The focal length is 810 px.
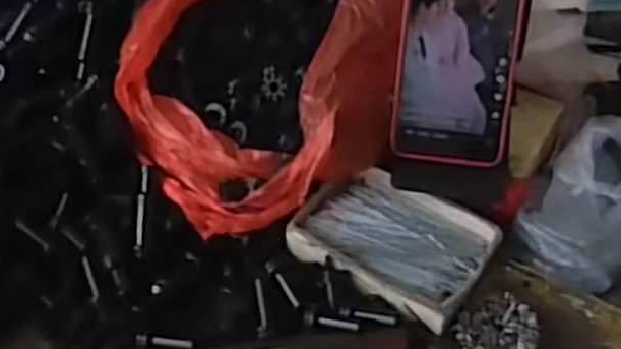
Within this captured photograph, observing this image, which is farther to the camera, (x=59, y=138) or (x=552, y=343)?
(x=59, y=138)

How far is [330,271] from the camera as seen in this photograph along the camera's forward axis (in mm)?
544

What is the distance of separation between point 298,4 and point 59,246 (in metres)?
0.24

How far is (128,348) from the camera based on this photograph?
1.743 ft

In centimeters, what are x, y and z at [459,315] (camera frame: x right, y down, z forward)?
(9.8, 9.2, 53.1)

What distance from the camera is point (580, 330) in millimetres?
533

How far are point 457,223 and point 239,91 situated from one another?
0.19 m

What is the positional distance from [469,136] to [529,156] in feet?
0.19

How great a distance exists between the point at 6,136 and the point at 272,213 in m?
0.21

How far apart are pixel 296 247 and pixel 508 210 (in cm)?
15.2

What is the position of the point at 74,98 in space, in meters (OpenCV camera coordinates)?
(-0.178, -0.058, 0.615)

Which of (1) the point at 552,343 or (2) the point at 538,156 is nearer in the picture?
(1) the point at 552,343

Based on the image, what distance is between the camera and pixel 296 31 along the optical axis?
604mm

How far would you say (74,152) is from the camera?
598mm

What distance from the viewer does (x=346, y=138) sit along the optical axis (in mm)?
591

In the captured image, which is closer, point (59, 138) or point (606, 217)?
point (606, 217)

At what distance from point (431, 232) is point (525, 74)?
19.6cm

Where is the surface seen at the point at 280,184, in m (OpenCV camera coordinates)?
(-0.021, 0.007, 0.549)

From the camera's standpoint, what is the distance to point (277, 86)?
59.6 cm

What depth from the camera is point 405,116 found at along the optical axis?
1.820 ft

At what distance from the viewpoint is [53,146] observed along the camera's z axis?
1.961 ft
